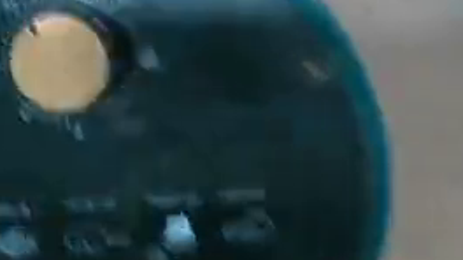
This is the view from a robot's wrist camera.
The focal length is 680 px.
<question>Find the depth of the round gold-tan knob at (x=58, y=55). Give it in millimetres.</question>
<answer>around 211 millimetres</answer>
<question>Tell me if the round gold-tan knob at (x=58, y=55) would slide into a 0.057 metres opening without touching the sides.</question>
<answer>yep</answer>
